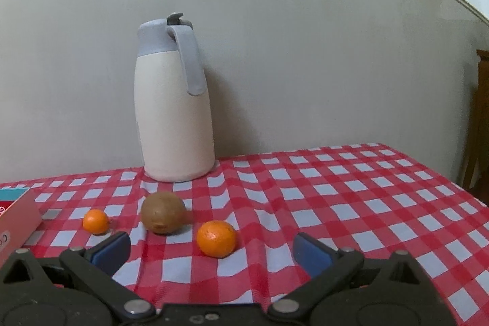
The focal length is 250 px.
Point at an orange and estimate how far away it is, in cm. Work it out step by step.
Position in the image: (215, 235)
Edges: (196, 239), (235, 239)
Size in pixels = 235 - 196 = 39 px
Real size ≈ 3.7 cm
Depth = focal length · real size / size in pixels = 250 · 3.7 / 39 = 23.7 cm
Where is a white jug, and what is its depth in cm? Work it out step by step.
Position in the image: (172, 109)
Edges: (134, 103), (208, 93)
Size in pixels = √((208 - 134)² + (103 - 93)²) = 75 px
Real size ≈ 11.5 cm
Depth = focal length · real size / size in pixels = 250 · 11.5 / 75 = 38.3 cm
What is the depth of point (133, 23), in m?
0.41
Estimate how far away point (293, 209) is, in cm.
29.9
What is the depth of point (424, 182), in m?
0.31
